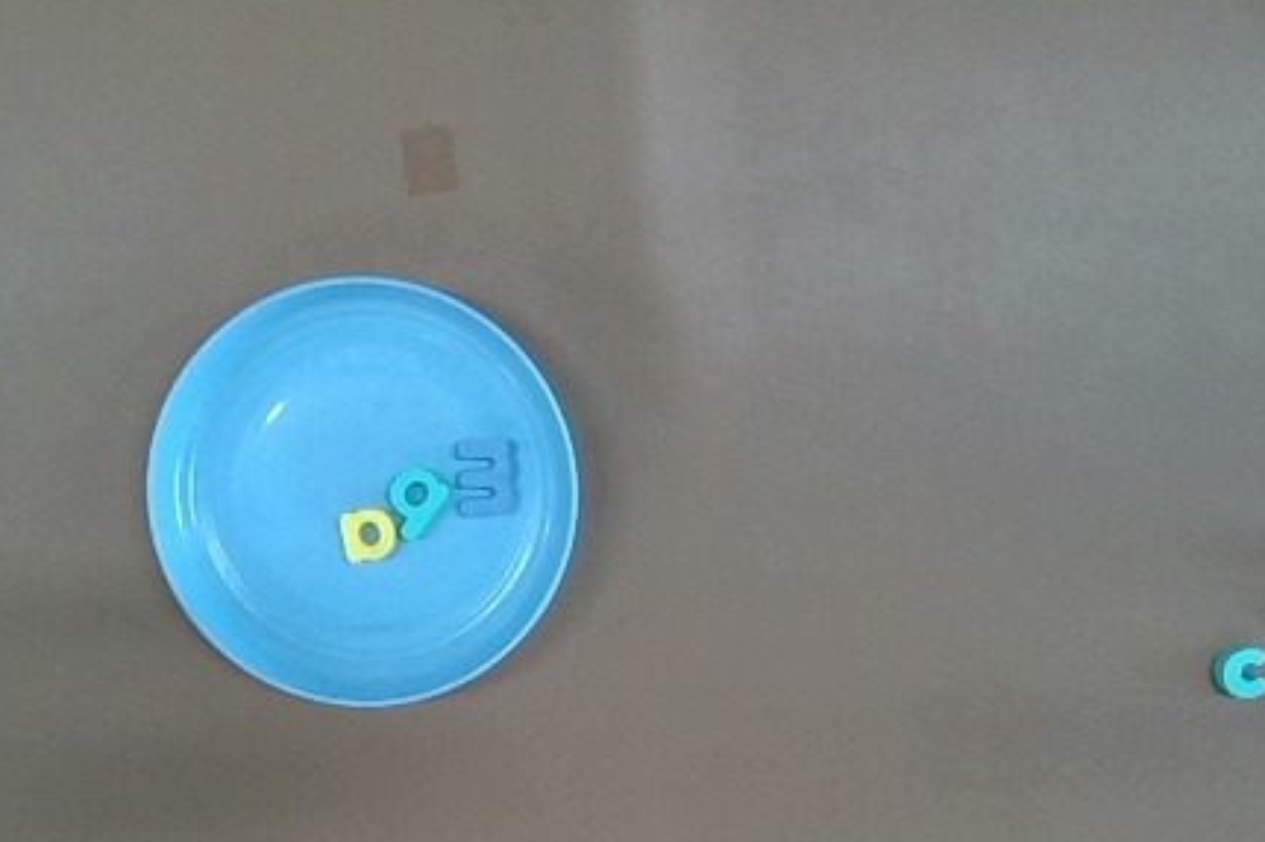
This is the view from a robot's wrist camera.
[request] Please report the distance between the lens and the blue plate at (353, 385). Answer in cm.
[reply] About 53.6cm.
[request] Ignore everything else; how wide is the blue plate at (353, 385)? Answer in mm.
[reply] About 197mm.
